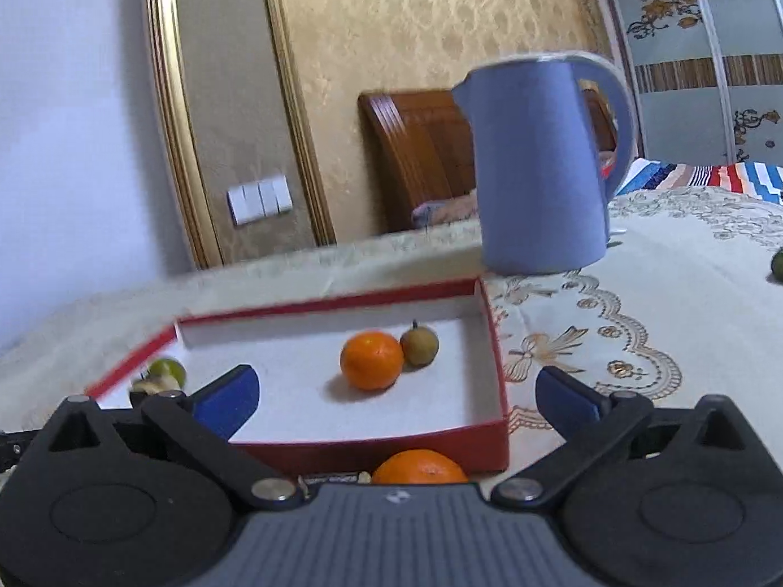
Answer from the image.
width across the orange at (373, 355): 4.3 centimeters.
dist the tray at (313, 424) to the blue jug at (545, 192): 31.7 centimeters.
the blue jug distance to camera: 41.5 centimeters.
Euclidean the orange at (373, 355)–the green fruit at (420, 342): 4.0 centimeters.
